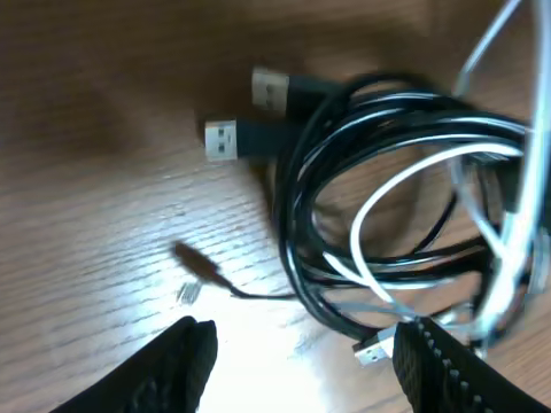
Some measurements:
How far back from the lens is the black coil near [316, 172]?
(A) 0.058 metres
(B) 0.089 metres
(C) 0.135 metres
(C)
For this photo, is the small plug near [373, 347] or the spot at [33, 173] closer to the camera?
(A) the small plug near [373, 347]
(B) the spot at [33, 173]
(B)
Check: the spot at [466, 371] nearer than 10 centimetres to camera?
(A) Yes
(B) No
(A)
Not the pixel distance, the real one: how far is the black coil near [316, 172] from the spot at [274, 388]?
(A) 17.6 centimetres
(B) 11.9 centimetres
(B)
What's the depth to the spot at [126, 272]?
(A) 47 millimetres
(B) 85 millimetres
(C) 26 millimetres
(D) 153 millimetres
(D)
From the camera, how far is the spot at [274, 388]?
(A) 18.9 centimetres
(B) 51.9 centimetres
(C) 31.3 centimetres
(A)
